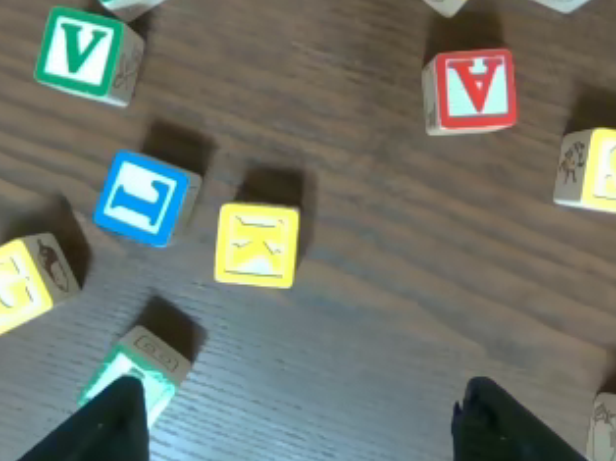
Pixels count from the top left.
Q1. Does the blue block at (146,185) measure wider than 5 cm across?
A: No
B: Yes
A1. A

Q2. how far away is the yellow block at (256,257) from the camera in this shot
A: 48.0 cm
B: 24.3 cm
A2. B

Q3. will need to grip the yellow block at (256,257), how wide is it
A: 1.2 cm
B: 1.9 cm
C: 4.7 cm
D: 3.0 cm
A3. D

